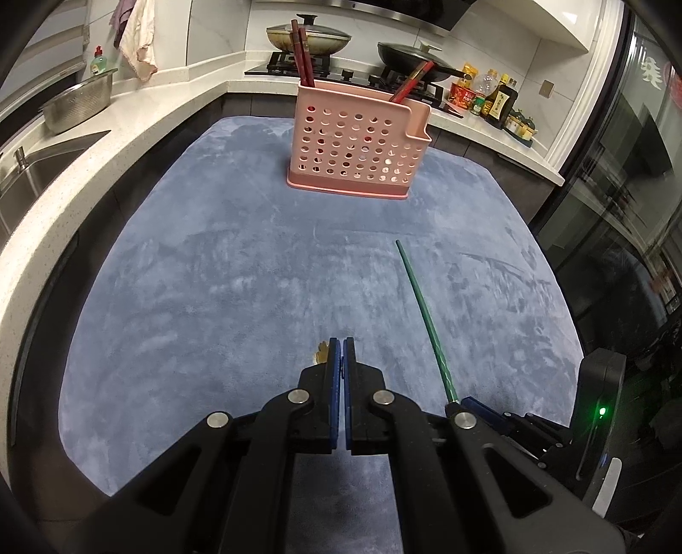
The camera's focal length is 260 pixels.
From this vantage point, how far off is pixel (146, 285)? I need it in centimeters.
Approximately 21.8 centimeters.

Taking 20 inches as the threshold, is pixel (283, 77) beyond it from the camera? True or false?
True

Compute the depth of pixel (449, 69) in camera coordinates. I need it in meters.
Roughly 0.587 meters.

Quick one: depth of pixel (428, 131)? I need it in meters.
Depth: 0.710 meters.

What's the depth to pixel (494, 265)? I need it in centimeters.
I'd estimate 34.4 centimeters.

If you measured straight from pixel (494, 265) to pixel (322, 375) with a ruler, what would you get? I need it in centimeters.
Around 34.5 centimeters.

